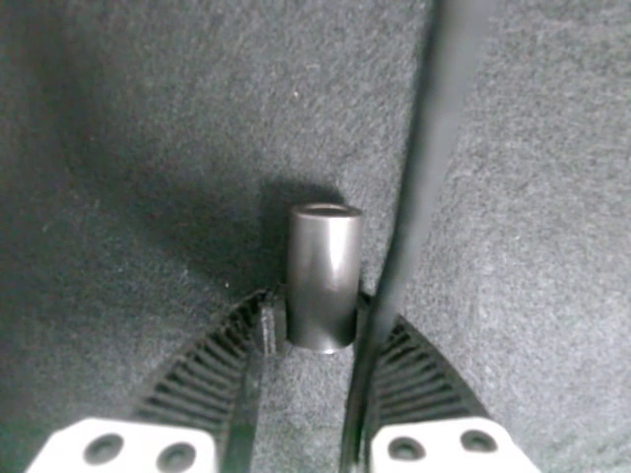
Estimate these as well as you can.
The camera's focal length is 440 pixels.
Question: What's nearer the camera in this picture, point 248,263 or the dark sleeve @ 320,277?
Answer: dark sleeve @ 320,277

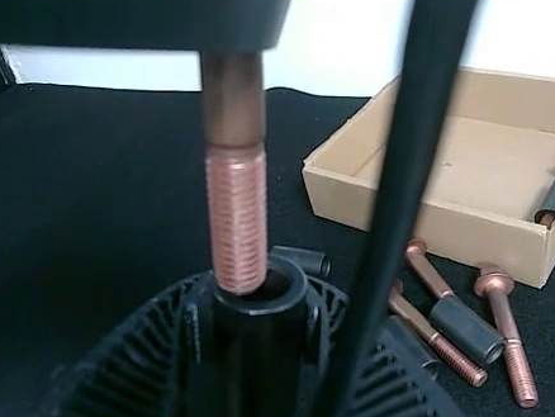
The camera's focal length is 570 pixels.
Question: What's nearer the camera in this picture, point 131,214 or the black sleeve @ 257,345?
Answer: black sleeve @ 257,345

